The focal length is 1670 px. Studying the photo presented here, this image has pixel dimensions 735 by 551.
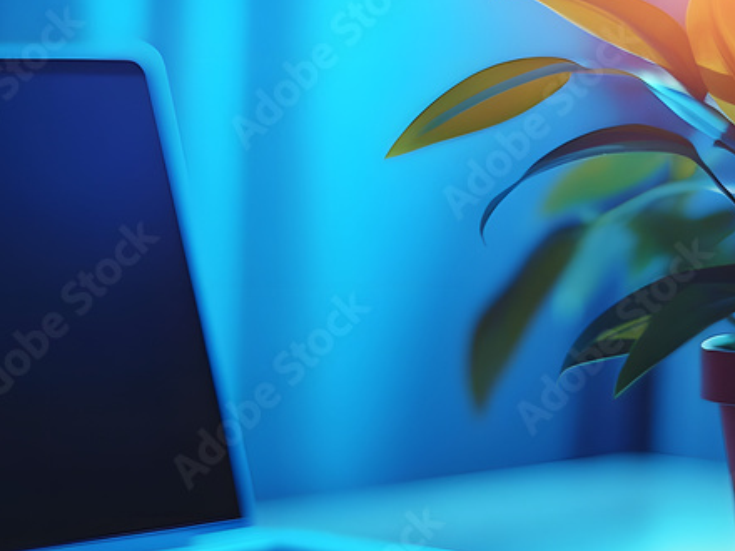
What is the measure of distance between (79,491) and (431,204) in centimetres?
56

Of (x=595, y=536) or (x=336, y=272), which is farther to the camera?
(x=336, y=272)

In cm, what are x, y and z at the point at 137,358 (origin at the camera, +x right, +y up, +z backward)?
(-14, -5, -102)

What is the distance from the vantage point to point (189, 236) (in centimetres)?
106

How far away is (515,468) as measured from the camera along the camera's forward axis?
151cm

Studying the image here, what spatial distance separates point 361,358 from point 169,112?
0.37m

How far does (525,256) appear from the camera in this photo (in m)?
0.84

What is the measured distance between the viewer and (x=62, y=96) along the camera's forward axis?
103 centimetres

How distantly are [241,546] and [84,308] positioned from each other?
17 cm

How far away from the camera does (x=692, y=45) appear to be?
0.88 metres

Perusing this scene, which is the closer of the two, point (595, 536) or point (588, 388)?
point (595, 536)

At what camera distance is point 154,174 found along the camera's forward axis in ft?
3.46

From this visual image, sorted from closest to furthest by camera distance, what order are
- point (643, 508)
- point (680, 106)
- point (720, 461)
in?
1. point (680, 106)
2. point (643, 508)
3. point (720, 461)

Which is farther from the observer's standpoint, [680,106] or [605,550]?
[605,550]

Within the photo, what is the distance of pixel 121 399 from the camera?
1.00 m

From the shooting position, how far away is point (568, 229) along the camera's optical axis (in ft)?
2.77

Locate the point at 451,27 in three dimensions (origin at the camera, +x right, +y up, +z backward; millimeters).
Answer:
(72, 212, -1432)

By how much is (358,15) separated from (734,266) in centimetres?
59

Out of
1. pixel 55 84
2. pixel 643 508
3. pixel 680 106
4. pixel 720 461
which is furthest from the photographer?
pixel 720 461

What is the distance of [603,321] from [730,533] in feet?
1.15

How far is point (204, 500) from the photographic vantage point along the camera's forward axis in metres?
1.01

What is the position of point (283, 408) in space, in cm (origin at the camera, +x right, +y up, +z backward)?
(-7, -11, -132)

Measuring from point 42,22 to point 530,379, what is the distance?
1.92 feet
